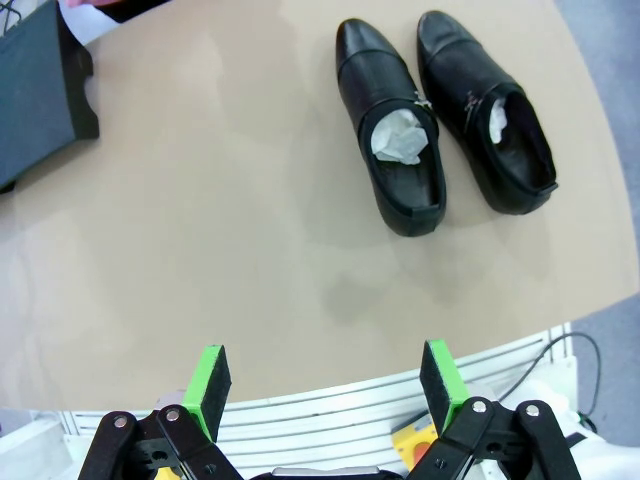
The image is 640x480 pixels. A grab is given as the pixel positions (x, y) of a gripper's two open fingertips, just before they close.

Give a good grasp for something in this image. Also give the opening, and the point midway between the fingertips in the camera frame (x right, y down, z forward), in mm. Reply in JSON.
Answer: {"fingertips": [[343, 113], [428, 95]], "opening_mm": 90, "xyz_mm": [68, -145, 345]}

